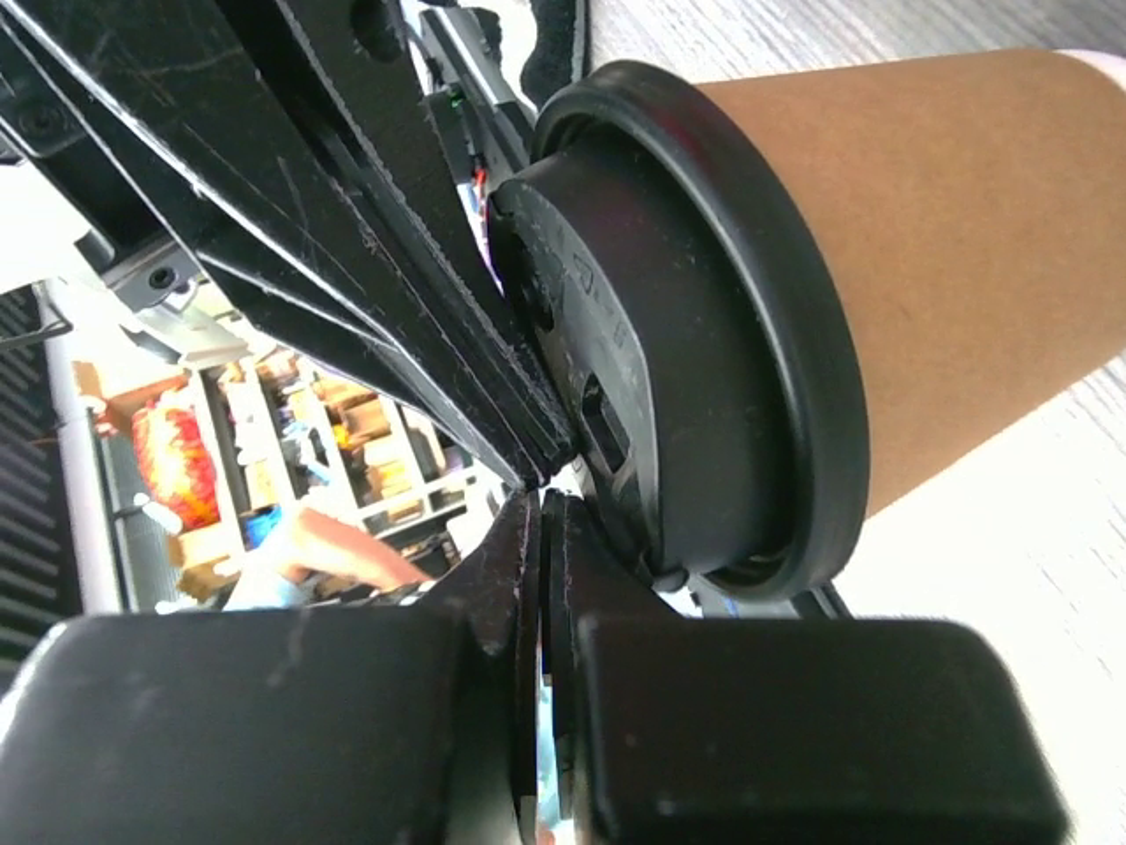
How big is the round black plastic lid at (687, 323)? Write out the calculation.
True span ≈ 7.7 cm
Edge pixels: (585, 79), (799, 591)
Apparent span = sqrt((799 - 585)^2 + (591 - 79)^2) = 555 px
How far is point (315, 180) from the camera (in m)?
0.10
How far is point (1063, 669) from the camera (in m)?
0.17
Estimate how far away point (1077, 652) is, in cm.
16.9
